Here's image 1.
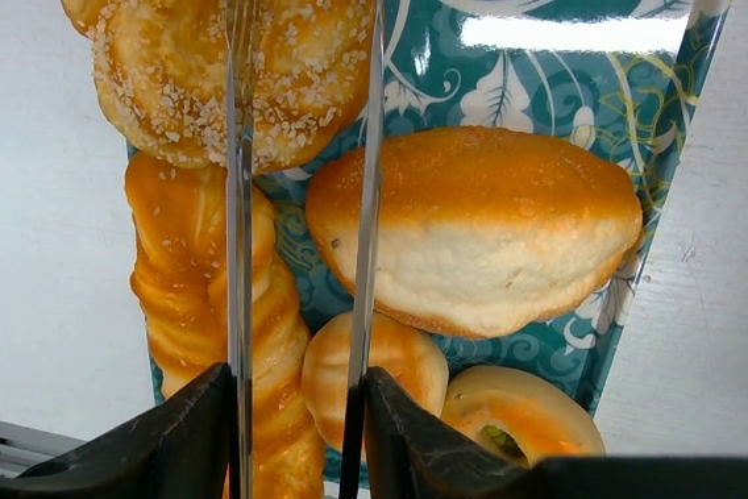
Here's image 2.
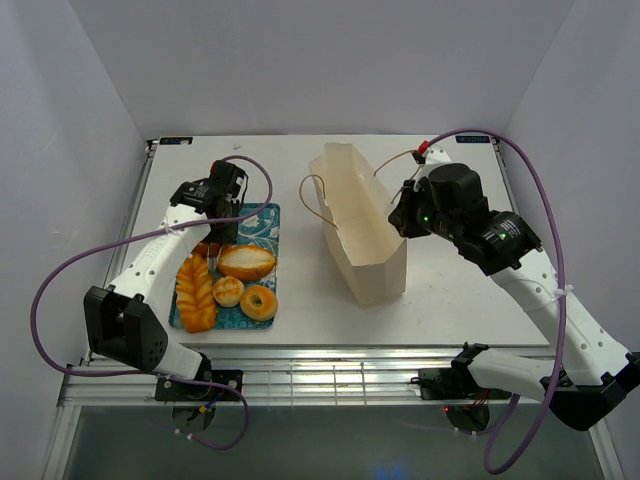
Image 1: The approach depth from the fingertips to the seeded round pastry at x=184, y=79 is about 110 millimetres.
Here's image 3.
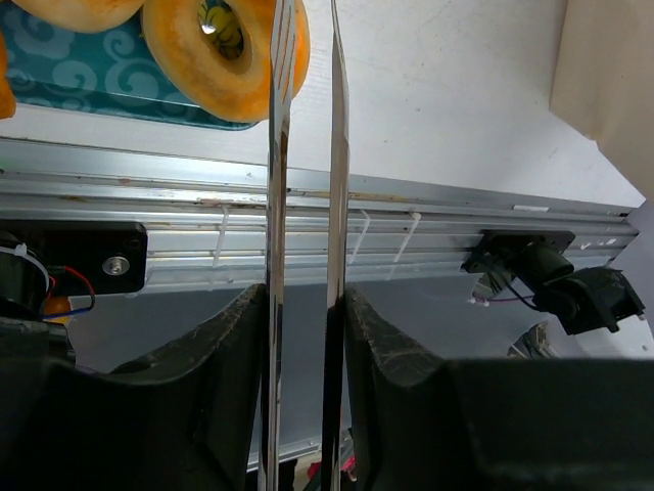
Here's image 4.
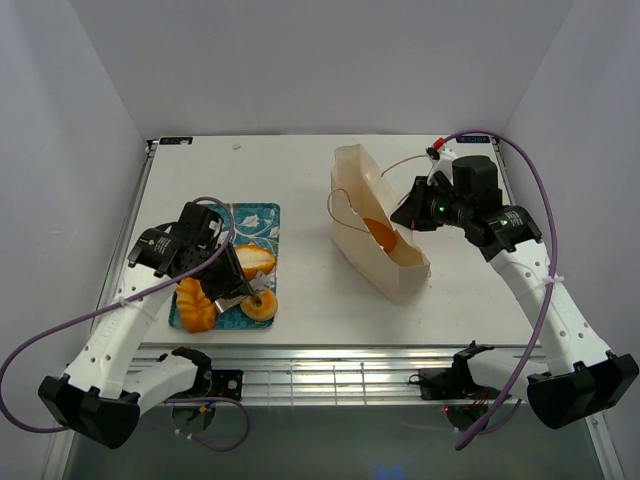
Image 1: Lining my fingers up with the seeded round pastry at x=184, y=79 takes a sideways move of 45 millimetres to the left.
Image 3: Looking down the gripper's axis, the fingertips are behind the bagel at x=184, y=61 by 129 millimetres.
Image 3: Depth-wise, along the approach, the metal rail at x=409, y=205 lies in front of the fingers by 233 millimetres.
